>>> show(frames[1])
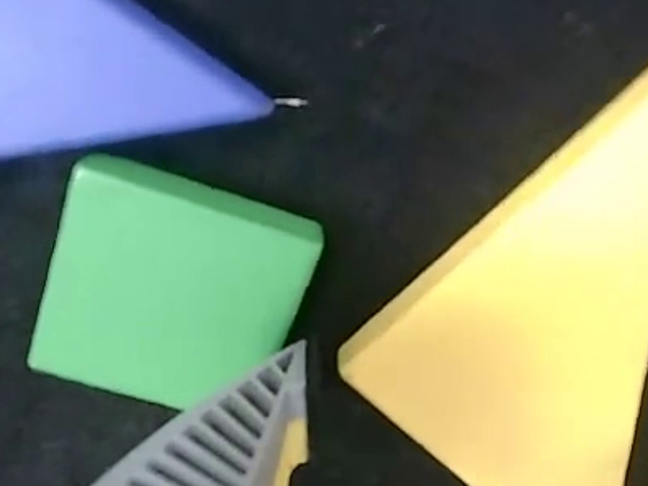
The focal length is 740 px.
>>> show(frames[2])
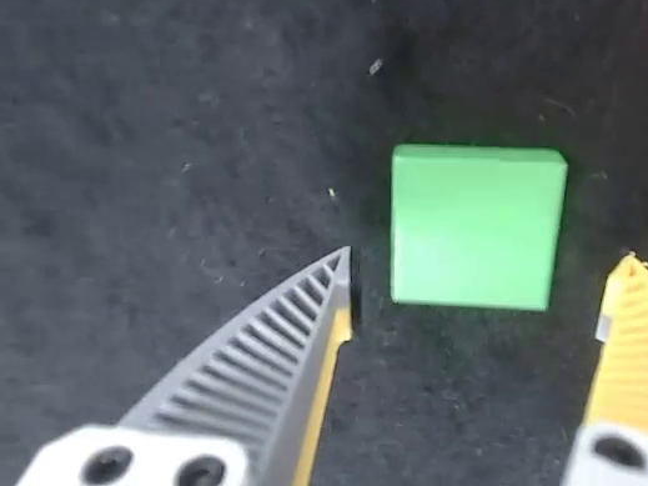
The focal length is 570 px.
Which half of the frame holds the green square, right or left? Right
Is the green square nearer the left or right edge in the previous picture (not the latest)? Left
